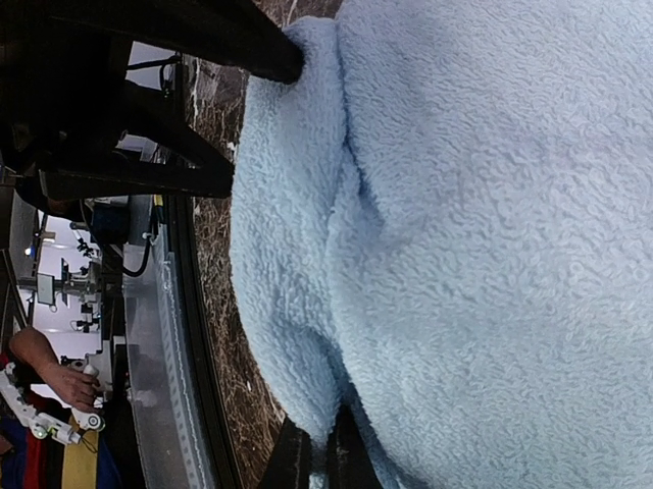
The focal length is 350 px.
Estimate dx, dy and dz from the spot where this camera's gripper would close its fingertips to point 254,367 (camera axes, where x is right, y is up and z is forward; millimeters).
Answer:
(-30, -7, 66)

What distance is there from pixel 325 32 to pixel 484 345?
98 millimetres

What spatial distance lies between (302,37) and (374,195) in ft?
0.18

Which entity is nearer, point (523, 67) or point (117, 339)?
point (523, 67)

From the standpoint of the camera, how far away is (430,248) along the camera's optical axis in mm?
73

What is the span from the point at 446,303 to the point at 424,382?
1.8 cm

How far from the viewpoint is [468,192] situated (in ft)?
0.23

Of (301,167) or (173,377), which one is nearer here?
(301,167)

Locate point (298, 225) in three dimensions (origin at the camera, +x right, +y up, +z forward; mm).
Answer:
(-5, 5, 91)

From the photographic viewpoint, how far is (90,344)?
2770 millimetres

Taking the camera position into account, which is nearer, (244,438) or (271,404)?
(271,404)

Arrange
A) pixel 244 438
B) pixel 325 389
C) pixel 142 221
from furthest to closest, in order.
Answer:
pixel 142 221
pixel 244 438
pixel 325 389

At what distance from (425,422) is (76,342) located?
3.63 metres

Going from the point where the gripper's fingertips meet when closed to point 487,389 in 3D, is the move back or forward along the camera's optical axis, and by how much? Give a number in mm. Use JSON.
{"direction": "back", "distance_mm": 33}

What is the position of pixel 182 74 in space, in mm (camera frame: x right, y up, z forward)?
(-181, 229, 407)

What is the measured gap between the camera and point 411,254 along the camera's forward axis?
0.247ft

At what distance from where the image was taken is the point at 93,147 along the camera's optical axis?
0.11m

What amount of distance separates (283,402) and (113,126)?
12.4 cm

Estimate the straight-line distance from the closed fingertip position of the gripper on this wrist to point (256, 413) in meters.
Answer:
0.07

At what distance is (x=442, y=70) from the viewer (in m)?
0.08

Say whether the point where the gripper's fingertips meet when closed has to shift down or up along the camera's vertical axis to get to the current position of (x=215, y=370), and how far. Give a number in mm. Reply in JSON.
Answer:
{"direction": "down", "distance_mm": 26}

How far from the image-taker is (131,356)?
0.55 m

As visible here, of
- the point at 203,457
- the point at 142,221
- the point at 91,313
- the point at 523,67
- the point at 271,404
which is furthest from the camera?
the point at 91,313

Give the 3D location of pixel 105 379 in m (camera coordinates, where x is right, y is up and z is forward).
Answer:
(-0.557, -0.354, 0.760)

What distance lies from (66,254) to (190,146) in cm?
336.2

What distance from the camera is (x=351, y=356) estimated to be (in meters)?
0.08

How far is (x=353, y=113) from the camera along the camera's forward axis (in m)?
0.09
